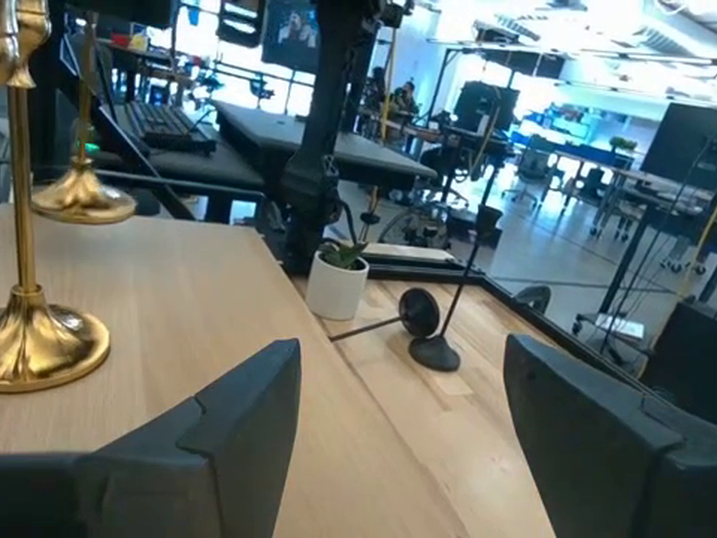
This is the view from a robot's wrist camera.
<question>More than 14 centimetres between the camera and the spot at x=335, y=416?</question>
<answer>Yep</answer>
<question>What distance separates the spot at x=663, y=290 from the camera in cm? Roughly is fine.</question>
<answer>348</answer>
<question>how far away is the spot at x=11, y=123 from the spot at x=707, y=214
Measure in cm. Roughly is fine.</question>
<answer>322</answer>
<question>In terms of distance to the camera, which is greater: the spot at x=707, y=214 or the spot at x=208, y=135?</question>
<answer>spot at x=707, y=214</answer>
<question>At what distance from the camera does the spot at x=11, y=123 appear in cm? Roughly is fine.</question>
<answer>18</answer>
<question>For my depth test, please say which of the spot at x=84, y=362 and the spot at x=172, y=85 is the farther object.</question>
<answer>spot at x=172, y=85</answer>
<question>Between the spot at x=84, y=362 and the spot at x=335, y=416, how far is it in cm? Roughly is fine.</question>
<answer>12</answer>
